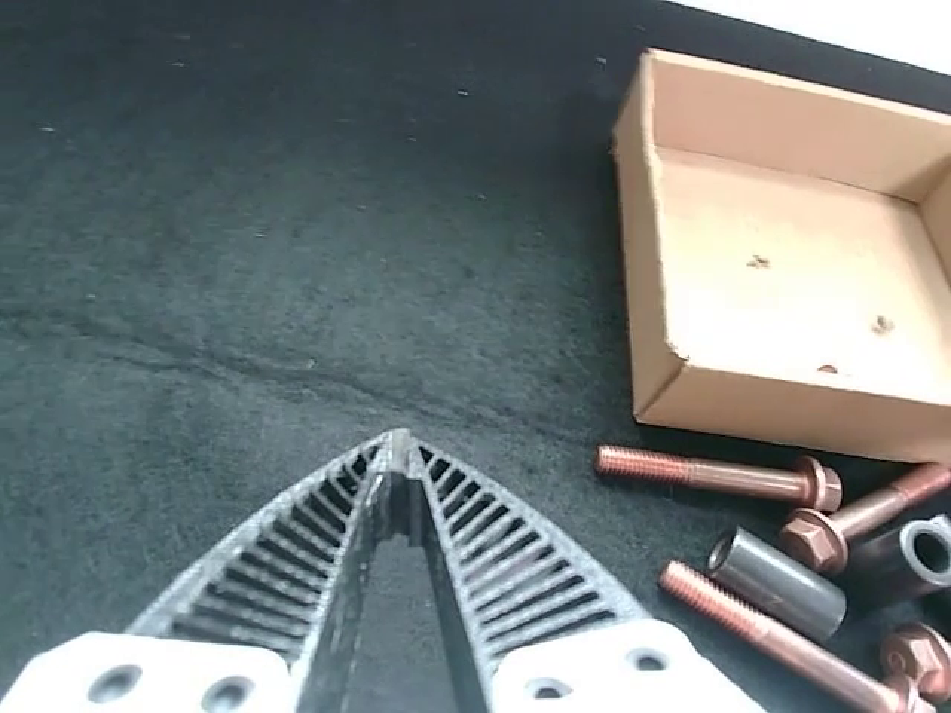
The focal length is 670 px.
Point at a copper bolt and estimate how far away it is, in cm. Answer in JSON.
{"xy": [813, 486], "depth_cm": 20.3}
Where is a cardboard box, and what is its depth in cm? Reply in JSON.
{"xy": [788, 201], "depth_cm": 30.2}
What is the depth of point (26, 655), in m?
0.164
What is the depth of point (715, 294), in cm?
26.2
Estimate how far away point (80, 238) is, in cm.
24.6
